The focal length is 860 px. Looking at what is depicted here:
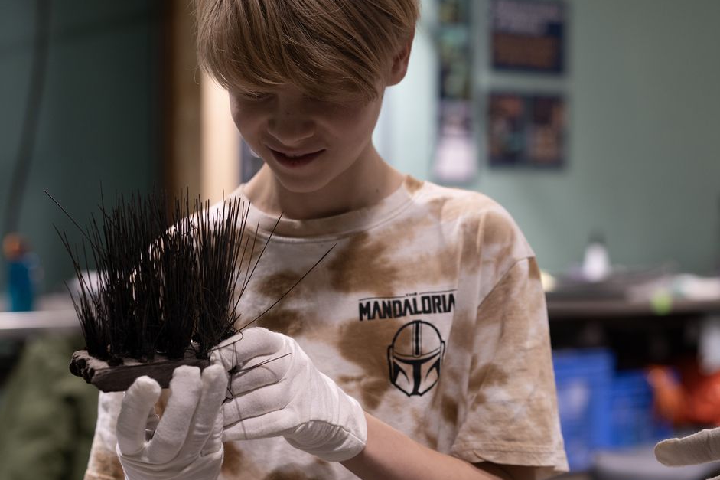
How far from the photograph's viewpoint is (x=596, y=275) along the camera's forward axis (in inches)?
127

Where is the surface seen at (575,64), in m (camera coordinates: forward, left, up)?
(3.54, -0.88, 0.72)

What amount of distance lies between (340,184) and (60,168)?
8.29 ft

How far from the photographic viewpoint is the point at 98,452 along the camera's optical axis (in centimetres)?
103

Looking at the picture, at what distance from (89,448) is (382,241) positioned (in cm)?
107

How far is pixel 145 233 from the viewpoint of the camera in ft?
2.73

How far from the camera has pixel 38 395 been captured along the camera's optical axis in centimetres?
183

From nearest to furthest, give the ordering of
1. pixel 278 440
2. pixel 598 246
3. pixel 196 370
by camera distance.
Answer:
pixel 196 370, pixel 278 440, pixel 598 246

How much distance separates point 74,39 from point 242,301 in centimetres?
259

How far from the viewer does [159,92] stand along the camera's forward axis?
11.2ft

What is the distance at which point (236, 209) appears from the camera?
88 centimetres

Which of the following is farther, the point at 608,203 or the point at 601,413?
the point at 608,203

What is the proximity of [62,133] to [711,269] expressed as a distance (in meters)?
2.85

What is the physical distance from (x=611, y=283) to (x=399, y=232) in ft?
7.12

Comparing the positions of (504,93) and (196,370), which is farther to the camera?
(504,93)

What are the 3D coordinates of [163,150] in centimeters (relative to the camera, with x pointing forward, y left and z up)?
(342, 78, 36)

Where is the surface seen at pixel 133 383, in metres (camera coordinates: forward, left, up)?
(0.71, 0.19, -0.12)

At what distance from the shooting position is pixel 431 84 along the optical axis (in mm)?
3252

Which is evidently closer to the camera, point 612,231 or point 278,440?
point 278,440

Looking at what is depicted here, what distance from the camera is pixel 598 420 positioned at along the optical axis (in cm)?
293

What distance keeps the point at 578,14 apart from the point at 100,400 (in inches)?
118

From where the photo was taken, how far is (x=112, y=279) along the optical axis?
0.81m

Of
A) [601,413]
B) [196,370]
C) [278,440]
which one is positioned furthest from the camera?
[601,413]
